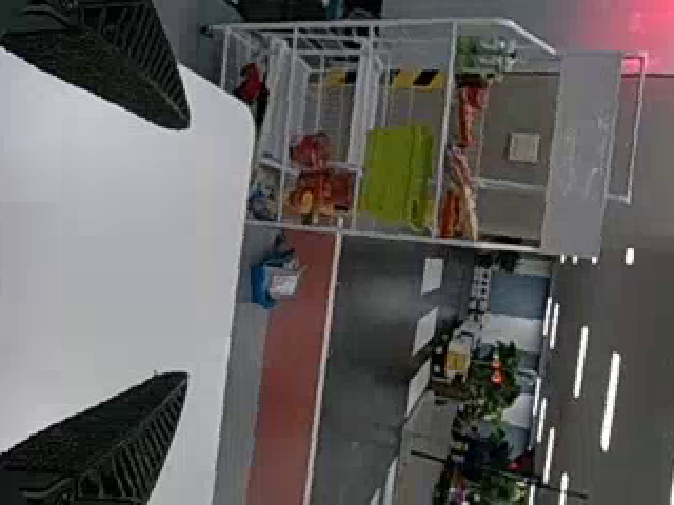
Please verify whether the lens is less than 300 centimeters from pixel (645,308).
No.
Please verify whether the lens is less than 1000 centimeters from pixel (382,268).
Yes.
Please verify whether the lens is less than 60 centimeters from pixel (49,396).
Yes.
